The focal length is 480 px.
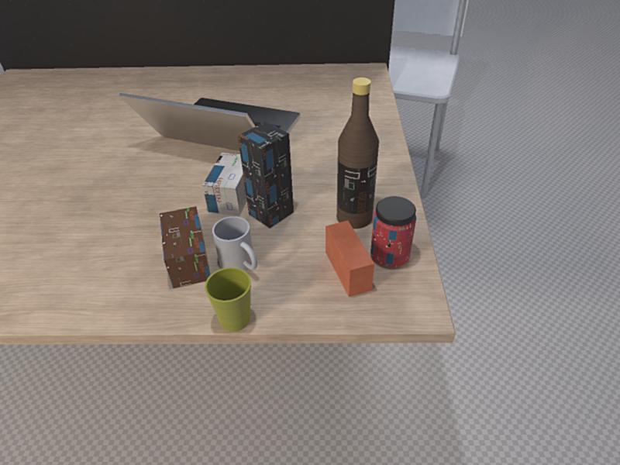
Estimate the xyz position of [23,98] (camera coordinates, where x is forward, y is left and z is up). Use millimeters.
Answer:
(1449, 870, 408)

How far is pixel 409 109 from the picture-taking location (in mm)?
2568

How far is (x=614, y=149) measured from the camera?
2240 millimetres

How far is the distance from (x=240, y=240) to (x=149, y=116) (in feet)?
1.627

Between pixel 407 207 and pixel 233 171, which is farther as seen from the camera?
pixel 233 171

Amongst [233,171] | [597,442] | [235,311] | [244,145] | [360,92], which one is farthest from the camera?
[597,442]

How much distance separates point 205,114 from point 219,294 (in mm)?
441

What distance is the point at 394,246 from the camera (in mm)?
853

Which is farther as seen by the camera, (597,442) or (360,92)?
(597,442)

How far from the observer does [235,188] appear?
0.971 metres

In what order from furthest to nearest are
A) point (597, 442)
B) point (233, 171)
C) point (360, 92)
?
point (597, 442) → point (233, 171) → point (360, 92)

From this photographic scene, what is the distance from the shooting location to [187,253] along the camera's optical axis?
2.719 ft

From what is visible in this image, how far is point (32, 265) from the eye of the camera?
0.923 metres

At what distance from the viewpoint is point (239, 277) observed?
787mm

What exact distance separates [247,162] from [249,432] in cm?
76.9

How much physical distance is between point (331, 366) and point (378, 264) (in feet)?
2.052

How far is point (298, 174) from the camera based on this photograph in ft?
3.687

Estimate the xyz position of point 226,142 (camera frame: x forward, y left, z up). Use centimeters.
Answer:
(117.7, 20.6, 22.1)

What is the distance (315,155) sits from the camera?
1.183 metres

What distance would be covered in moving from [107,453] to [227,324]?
749 mm

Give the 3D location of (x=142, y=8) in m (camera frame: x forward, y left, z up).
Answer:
(1.469, 0.517, 0.691)

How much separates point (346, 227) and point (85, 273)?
0.502 metres
